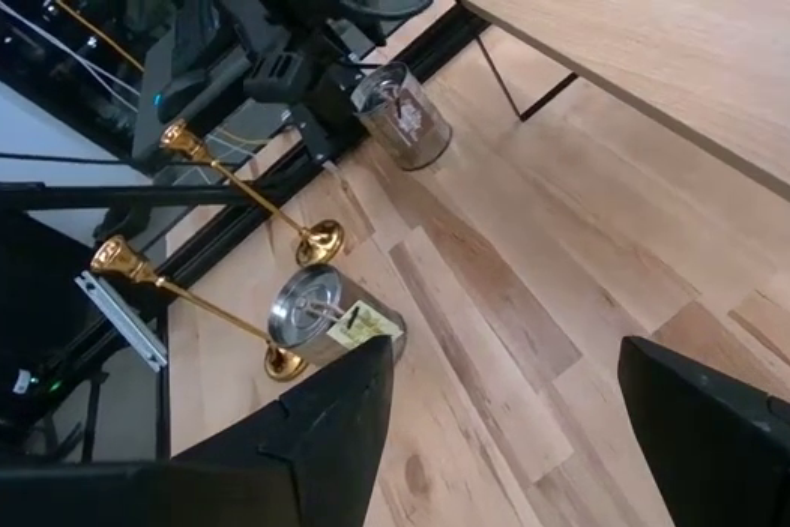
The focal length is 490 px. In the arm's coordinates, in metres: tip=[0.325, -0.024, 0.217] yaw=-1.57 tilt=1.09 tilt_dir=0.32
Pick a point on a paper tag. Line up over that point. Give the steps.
Paper tag: at (344, 335)
Where the gripper would land: (702, 518)
Error right in the picture ≈ -0.209 m
Error up in the picture ≈ 0.131 m
Picture right, in the arm's axes = (cos(yaw), sin(yaw)) = (cos(-1.57), sin(-1.57)) = (0.001, -1.000)
Picture up, in the arm's axes = (-sin(yaw), cos(yaw)) = (1.000, 0.001)
Move = error right × picture right + error up × picture up = -0.209 × (0.001, -1.000) + 0.131 × (1.000, 0.001) = (0.131, 0.209) m
Goal = tip + move = (0.325, -0.024) + (0.131, 0.209) = (0.456, 0.185) m
Distance to move = √(0.131² + 0.209²) = 0.247 m
Lined up already (within 0.02 m)? 0.247 ≥ 0.02, so no
